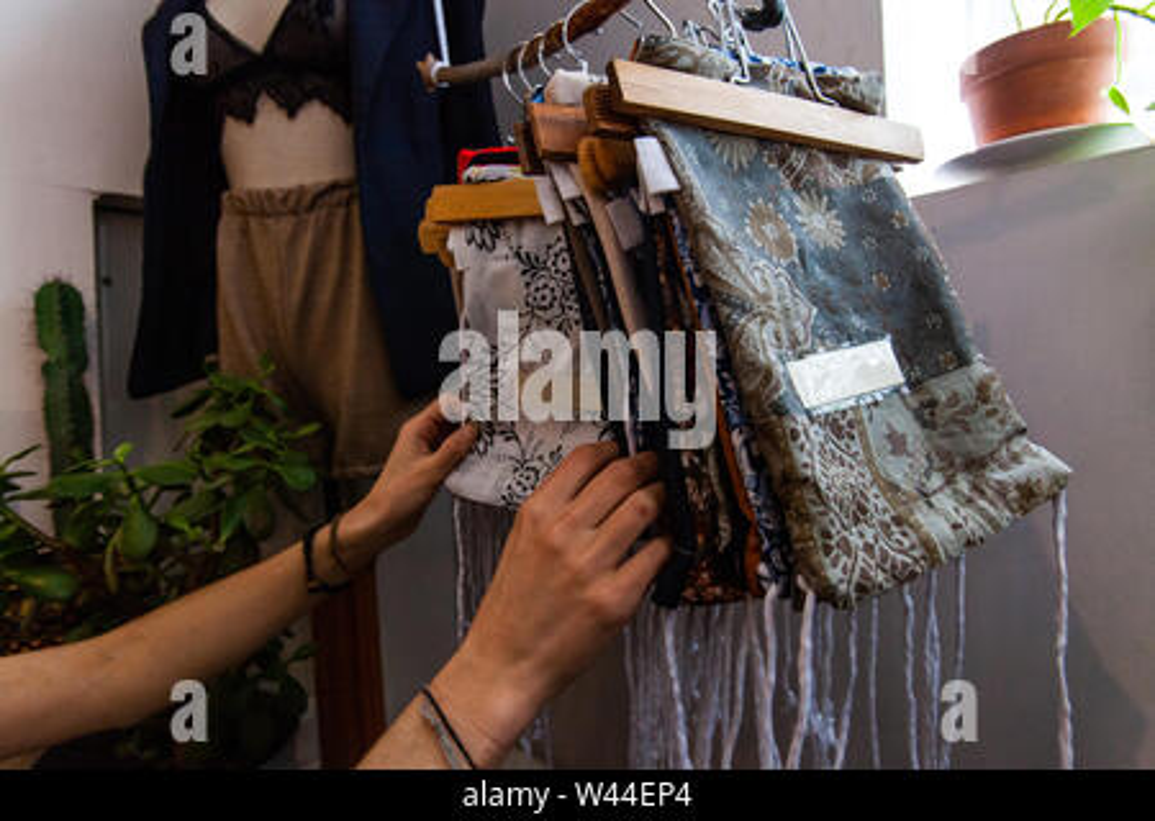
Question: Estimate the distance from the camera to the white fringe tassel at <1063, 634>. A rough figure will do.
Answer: 61 cm

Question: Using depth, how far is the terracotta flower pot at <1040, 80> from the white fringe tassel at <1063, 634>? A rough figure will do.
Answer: 65 cm

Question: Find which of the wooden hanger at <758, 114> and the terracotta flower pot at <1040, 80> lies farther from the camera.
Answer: the terracotta flower pot

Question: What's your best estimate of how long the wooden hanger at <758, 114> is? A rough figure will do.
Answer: 25 cm

